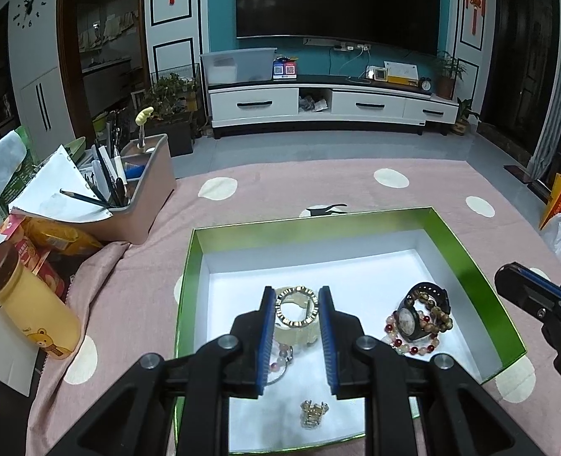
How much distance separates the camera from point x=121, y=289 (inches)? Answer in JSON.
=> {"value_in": 11.0}
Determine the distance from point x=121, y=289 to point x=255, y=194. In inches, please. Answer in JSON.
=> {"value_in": 10.0}
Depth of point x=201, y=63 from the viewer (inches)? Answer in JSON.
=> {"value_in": 57.2}
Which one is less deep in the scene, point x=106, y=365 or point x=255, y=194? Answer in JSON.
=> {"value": "point x=106, y=365"}
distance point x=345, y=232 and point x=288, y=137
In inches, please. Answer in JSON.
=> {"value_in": 62.3}
